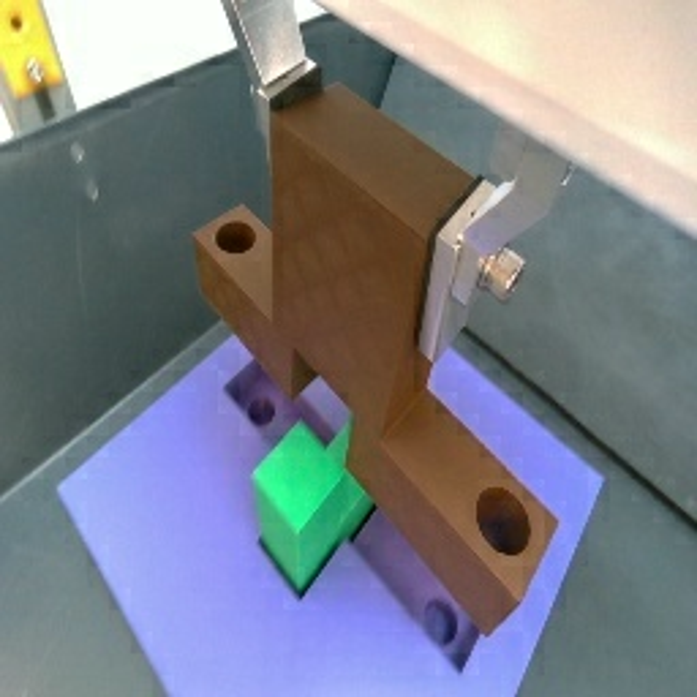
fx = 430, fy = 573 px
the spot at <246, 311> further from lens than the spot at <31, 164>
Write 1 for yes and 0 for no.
0
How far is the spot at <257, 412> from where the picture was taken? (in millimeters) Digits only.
300
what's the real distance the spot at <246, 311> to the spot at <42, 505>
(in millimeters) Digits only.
204
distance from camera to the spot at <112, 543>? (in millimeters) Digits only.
221
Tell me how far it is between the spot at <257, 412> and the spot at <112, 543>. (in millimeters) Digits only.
109
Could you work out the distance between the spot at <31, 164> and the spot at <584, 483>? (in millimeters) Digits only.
363
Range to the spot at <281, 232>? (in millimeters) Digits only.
147
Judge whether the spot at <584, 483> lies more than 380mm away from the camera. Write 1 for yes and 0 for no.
0
